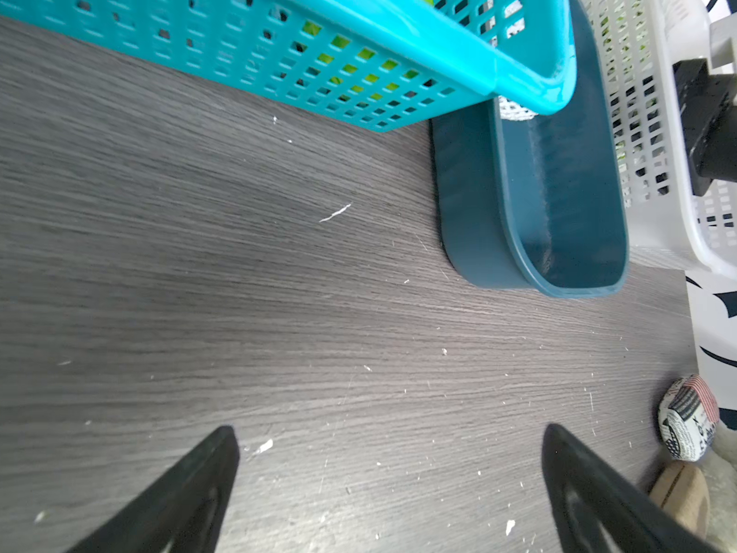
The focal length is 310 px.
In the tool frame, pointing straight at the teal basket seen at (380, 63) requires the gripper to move up.
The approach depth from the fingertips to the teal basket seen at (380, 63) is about 3.1 inches.
